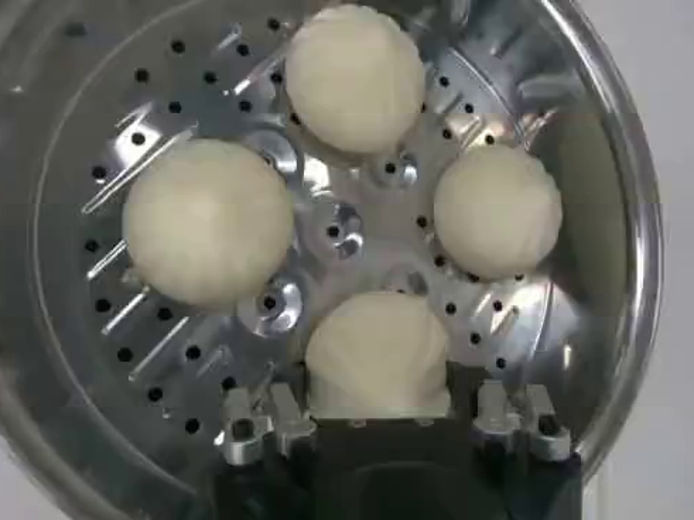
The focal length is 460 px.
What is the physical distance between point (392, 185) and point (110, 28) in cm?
15.9

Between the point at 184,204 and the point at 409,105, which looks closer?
the point at 184,204

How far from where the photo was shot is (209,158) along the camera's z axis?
198mm

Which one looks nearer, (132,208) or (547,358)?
(132,208)

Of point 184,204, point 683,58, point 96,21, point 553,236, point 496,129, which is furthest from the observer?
point 683,58

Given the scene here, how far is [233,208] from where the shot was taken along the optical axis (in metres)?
0.194

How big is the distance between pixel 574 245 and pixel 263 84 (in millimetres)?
193

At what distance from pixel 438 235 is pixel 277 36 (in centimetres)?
14.3

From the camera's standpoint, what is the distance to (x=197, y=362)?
0.727ft

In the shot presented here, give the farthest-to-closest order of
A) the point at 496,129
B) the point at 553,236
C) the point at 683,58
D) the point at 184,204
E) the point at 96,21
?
1. the point at 683,58
2. the point at 496,129
3. the point at 553,236
4. the point at 96,21
5. the point at 184,204

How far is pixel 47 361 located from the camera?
0.642 feet

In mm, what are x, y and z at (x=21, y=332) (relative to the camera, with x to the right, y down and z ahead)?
(-131, 29, 186)

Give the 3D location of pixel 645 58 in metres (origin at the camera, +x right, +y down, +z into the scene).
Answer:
(0.290, -0.196, 0.439)

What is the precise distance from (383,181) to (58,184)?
161mm

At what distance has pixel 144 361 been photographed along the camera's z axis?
21.4cm

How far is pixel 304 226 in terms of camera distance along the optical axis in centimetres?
24.6

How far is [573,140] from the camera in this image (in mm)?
245

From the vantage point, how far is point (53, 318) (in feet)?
0.668

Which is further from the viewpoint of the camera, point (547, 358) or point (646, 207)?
point (547, 358)

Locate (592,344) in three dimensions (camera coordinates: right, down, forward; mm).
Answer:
(126, 43, 230)

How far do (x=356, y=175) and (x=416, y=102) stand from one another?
5.0 centimetres

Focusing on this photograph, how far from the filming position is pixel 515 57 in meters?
0.253

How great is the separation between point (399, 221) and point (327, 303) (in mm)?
62
